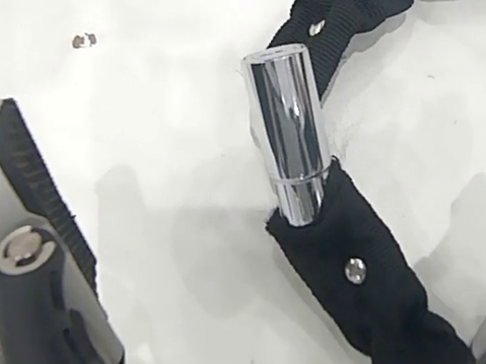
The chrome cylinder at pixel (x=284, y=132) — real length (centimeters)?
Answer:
about 5.0 cm
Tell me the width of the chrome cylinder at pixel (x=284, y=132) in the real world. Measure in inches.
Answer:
about 0.7 in
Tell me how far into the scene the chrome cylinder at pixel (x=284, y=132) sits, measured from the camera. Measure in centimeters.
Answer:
about 12.7 cm
